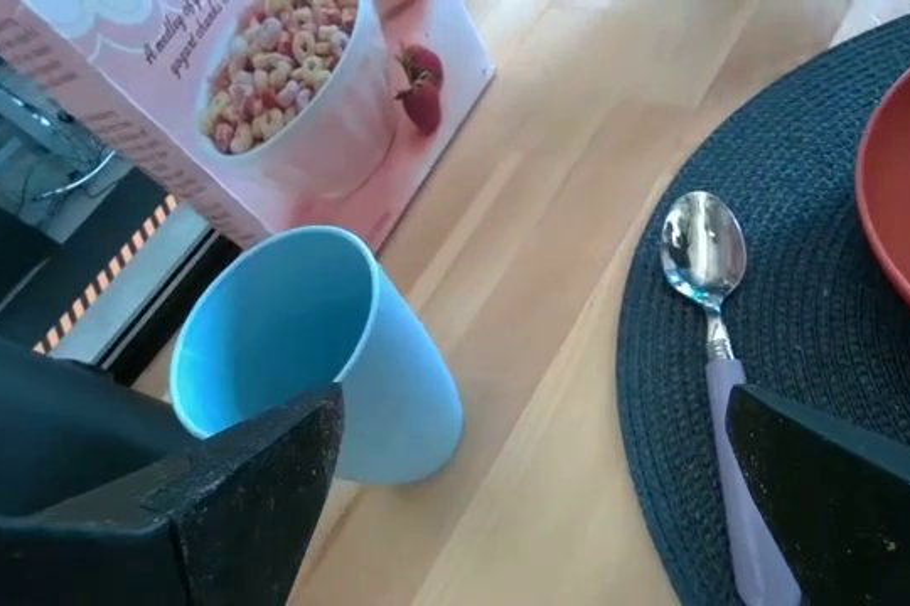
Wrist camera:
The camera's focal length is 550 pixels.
Please report the left/right offset of the small blue cup @ (x=317, y=361) from the gripper. (Unit: cm)
Answer: 7.7cm left.
Looking at the gripper, is the metal spoon @ (x=705, y=260) off to its left or its right?
Answer: Right, judging by the image.
distance camera the metal spoon @ (x=705, y=260)
(Unit: cm)
Answer: Roughly 22.8cm from the viewpoint.
Moving forward 6cm along where it's aimed, does the hand stay short of the small blue cup @ (x=317, y=361)?
Answer: yes
